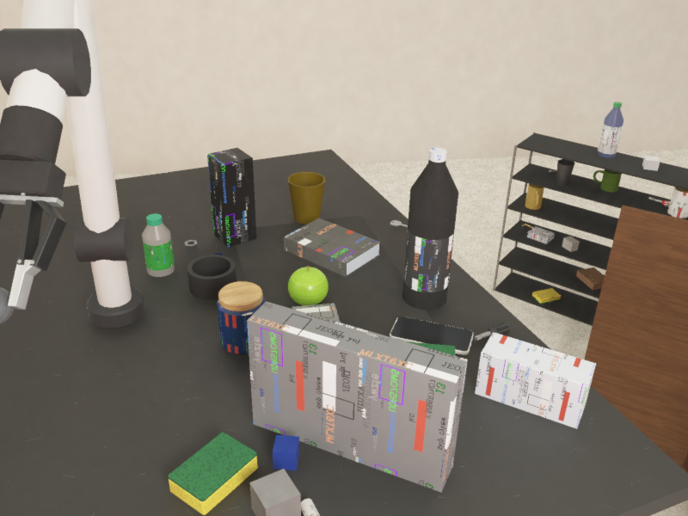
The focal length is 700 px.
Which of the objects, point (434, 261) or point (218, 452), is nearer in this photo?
point (218, 452)

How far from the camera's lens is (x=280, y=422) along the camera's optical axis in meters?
1.05

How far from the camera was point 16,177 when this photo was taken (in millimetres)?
771

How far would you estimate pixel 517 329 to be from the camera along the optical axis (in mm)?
1303

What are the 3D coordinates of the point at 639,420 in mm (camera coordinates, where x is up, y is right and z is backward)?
(-528, 957, -2260)

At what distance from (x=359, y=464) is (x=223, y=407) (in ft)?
0.80

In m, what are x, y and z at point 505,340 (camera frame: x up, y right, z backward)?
(-0.133, 0.261, -1.131)

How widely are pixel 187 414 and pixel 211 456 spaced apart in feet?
0.45

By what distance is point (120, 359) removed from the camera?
47.42 inches

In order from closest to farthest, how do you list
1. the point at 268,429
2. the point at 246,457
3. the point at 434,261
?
the point at 246,457 < the point at 268,429 < the point at 434,261

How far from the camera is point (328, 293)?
139.6 cm

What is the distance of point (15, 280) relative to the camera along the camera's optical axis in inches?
29.49

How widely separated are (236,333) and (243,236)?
41.0 cm

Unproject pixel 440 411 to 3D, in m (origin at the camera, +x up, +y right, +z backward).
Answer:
(-0.198, 0.125, -0.901)

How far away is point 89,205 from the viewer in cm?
118.5

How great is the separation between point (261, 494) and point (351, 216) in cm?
90.1

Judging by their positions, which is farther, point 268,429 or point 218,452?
point 268,429

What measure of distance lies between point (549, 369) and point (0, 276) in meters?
1.09

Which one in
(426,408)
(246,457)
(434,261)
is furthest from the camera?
(434,261)

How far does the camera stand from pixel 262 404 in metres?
1.04

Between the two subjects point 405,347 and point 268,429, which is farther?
point 268,429

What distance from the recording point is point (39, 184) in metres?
0.77

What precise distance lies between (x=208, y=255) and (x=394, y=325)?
1.350ft
